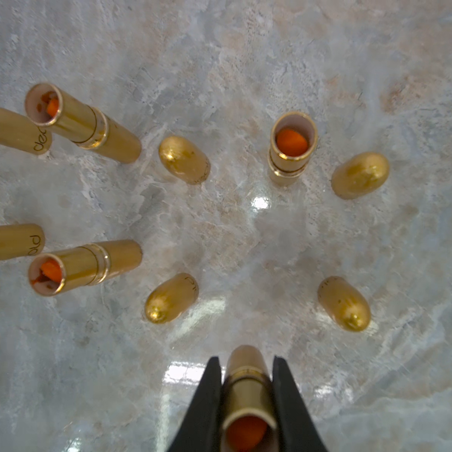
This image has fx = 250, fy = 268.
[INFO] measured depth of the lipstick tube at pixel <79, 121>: 11 centimetres
